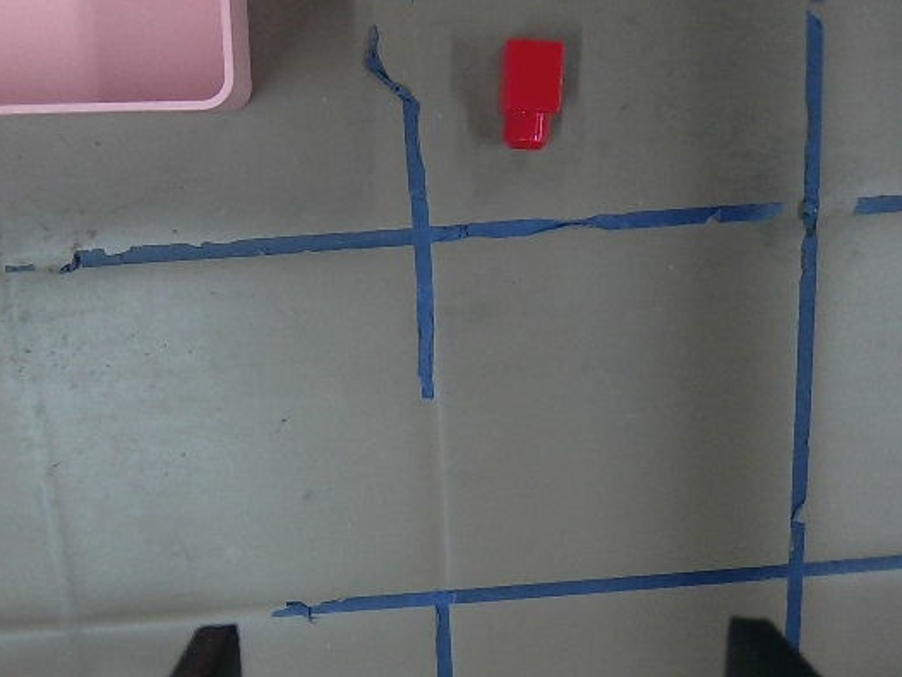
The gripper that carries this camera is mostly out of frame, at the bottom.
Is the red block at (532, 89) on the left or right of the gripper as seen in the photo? For the red block at (532, 89), it's right.
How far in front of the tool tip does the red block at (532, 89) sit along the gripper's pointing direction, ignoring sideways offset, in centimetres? That'd be 29.3 cm.
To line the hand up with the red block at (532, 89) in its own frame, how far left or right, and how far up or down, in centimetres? It's 4.8 cm right and 17.7 cm up.
